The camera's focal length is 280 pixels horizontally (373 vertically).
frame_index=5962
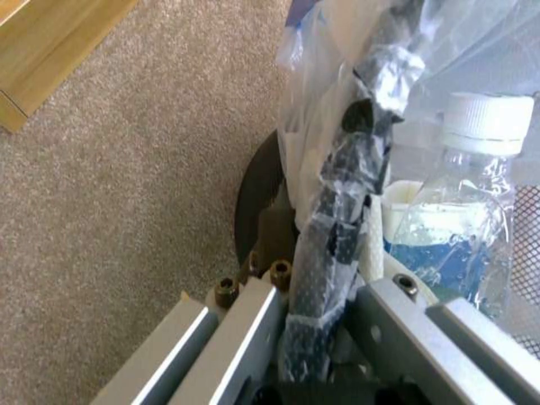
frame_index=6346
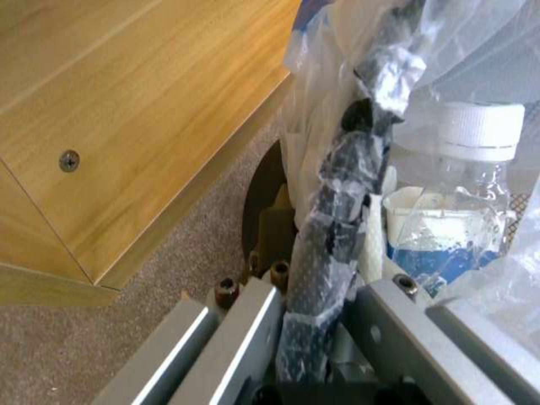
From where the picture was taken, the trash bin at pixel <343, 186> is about 7.1 cm away.
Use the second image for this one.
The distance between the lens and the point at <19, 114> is 22.2 cm.
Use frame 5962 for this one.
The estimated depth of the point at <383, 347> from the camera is 8.7 cm.
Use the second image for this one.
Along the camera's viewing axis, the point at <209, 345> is 6.3 cm out.
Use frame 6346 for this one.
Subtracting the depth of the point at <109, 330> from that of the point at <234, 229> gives 5.9 cm.
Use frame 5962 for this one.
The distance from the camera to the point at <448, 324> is 8.4 cm.
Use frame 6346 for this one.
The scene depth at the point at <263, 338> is 7.2 cm.
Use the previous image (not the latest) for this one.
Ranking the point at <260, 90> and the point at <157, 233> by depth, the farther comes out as the point at <260, 90>.
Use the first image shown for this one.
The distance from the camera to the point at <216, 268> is 32.2 cm.
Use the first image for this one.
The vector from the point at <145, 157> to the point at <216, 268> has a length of 12.3 cm.
